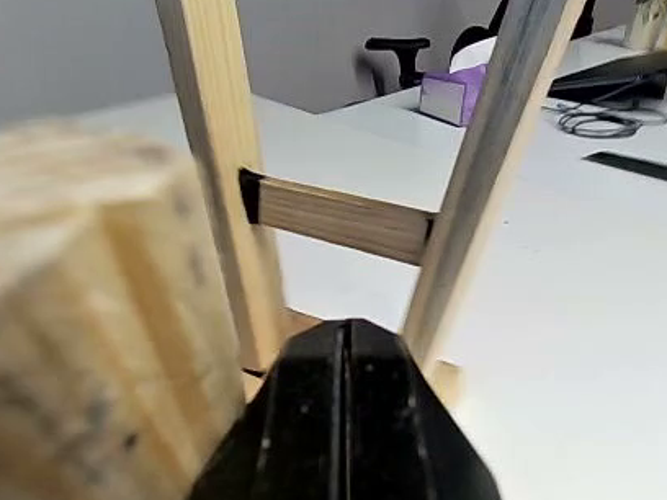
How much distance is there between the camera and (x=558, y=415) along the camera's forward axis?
0.283 meters

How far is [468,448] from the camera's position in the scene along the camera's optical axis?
0.209ft

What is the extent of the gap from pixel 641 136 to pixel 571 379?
50.1 centimetres

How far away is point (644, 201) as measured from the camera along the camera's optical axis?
1.658 feet

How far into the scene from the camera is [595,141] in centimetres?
65.6

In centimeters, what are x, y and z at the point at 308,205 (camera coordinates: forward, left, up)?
(22.2, 1.1, 1.9)

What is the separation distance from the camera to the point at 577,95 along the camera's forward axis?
2.632ft

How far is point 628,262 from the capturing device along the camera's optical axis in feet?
1.365

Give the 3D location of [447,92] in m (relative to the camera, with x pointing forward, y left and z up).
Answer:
(0.736, -0.164, 0.225)

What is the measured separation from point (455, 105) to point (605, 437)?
1.822 ft

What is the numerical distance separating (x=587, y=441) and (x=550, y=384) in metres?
0.045

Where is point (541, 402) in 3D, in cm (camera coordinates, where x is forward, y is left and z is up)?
(29.2, -12.9, -9.4)

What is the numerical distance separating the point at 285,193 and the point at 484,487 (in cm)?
18.1

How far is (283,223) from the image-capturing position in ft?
0.754

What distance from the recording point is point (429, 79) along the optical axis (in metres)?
0.757

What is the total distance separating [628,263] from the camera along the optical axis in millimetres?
414
